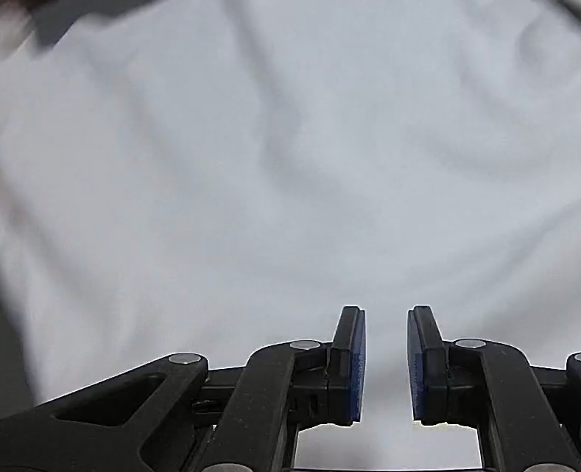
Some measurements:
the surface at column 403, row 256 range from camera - 28.1 cm
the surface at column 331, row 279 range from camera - 27.6 cm
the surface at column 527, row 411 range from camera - 7.4 cm
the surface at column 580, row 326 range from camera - 24.3 cm
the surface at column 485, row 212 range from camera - 29.0 cm
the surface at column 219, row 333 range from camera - 26.1 cm
